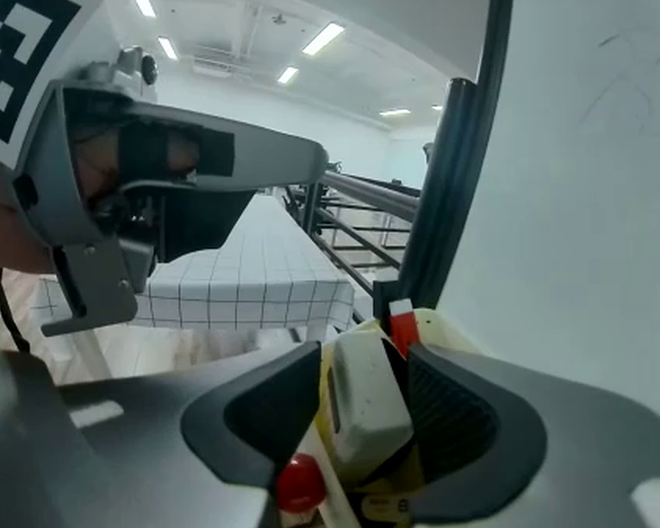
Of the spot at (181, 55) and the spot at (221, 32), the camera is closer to the spot at (221, 32).
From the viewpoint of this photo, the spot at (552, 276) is 0.09 m away.
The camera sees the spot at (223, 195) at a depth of 0.14 m.
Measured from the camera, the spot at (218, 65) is 4.34 m away.
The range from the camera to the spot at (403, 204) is 0.75 m.
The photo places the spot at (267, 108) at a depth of 5.08 m.
